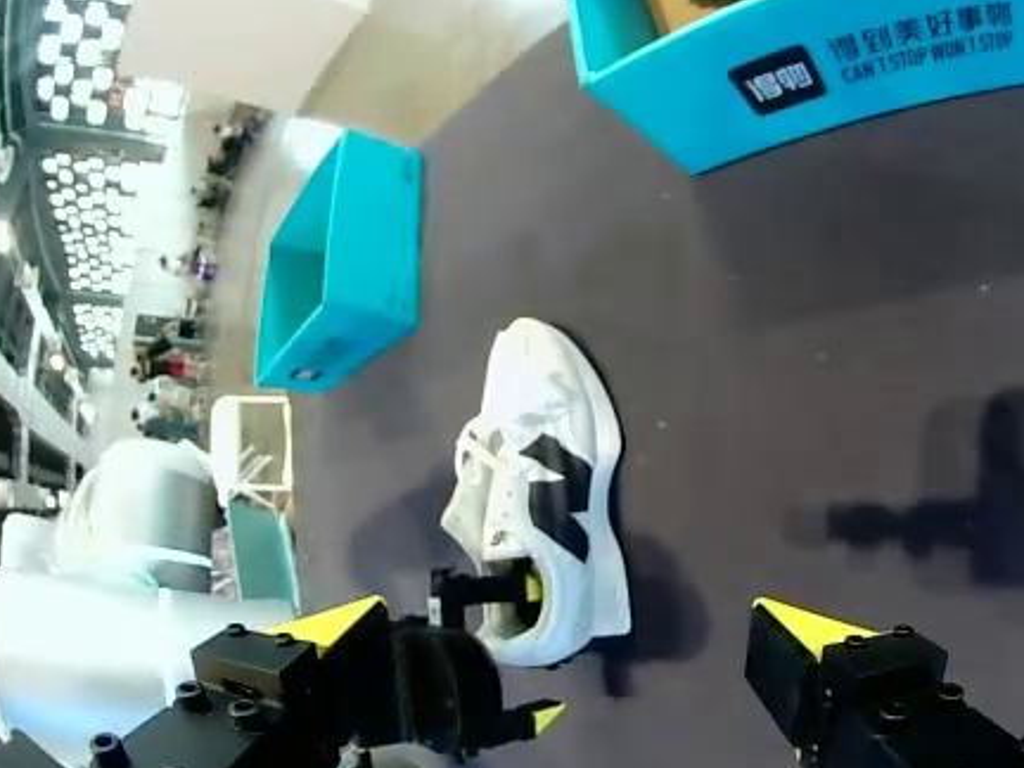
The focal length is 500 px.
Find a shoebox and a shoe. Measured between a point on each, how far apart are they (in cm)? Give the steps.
Shoebox: at (714, 74), depth ≈ 24.7 cm
Shoe: at (534, 461), depth ≈ 37.4 cm
Difference across the image ≈ 27.3 cm
Depth difference = 37.4 - 24.7 = 12.7 cm
Total distance = √(difference across the image² + depth difference²) = √(27.3² + 12.7²) = 30.1 cm
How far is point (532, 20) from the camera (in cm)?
181.6
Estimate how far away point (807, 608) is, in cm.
29.5
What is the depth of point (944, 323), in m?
0.243
